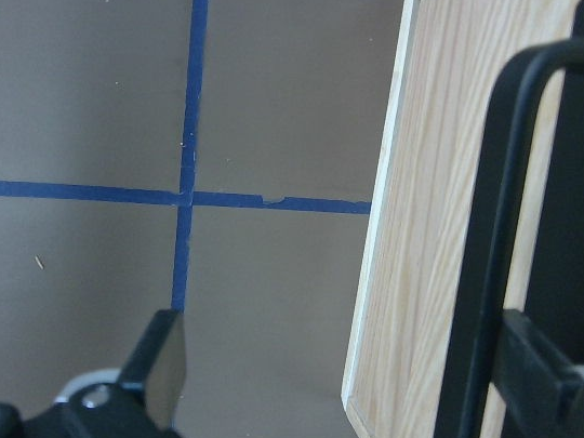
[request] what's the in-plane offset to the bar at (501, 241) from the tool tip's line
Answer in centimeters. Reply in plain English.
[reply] To line the gripper up with the bar at (501, 241), it should move 4 cm to the right and 3 cm up.
